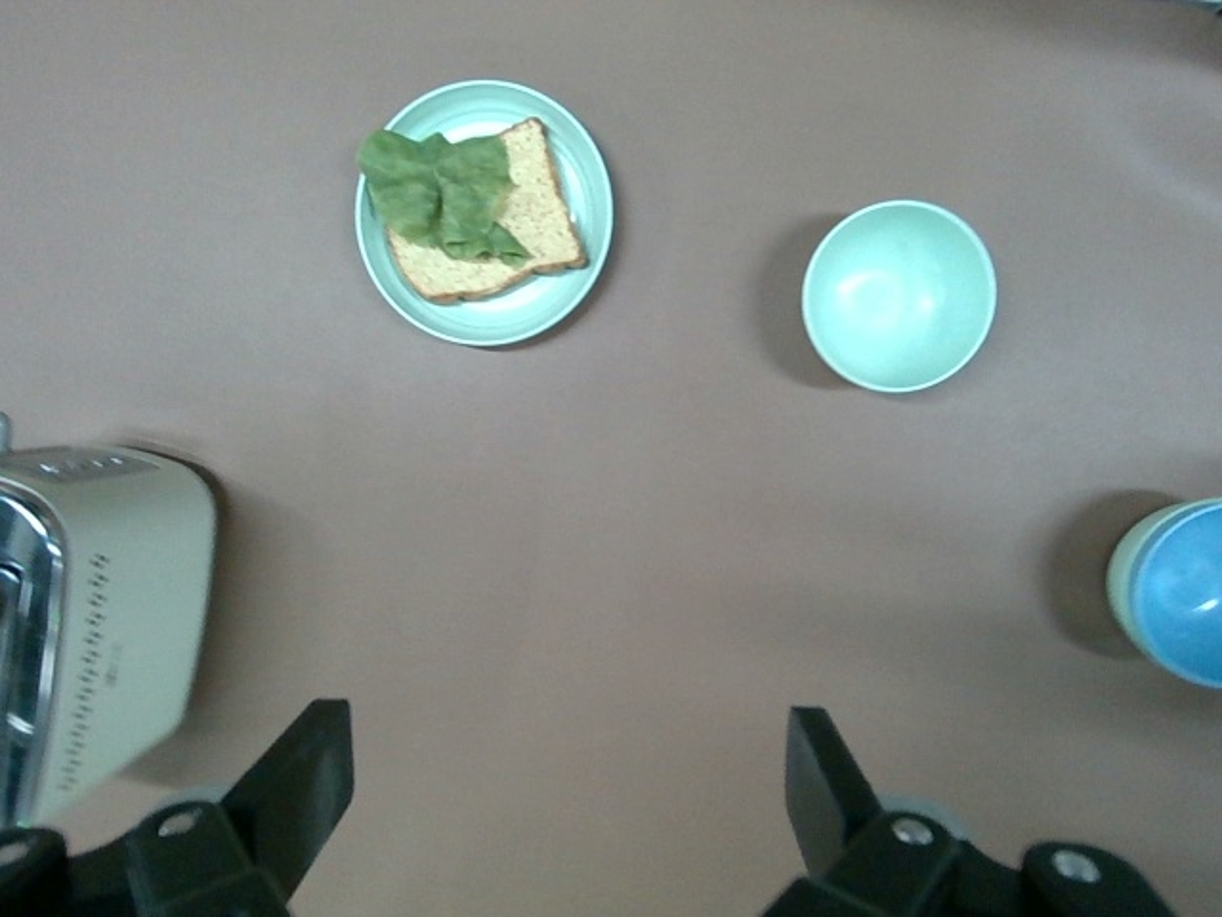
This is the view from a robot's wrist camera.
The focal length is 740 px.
Q1. Which side of the green bowl @ (902, 281) would you tap to send it toward the middle of the picture, right or left?
A. left B. right
A1. B

Q2. To put the blue bowl @ (1165, 572) at the image centre by sliding the object itself, should it move left or right?
A. left B. right
A2. A

